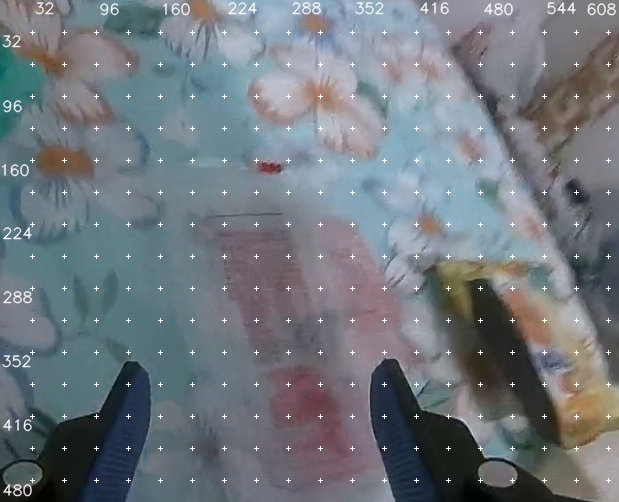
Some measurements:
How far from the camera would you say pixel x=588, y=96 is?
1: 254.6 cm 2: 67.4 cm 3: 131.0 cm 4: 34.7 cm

3: 131.0 cm

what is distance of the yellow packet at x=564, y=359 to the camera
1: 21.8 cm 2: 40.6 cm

1: 21.8 cm

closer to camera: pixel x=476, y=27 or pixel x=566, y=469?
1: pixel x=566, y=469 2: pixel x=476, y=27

1: pixel x=566, y=469

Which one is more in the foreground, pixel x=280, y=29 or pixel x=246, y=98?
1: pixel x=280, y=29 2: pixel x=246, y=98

2: pixel x=246, y=98

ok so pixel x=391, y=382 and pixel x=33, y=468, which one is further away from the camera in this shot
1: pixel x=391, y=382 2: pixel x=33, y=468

1: pixel x=391, y=382

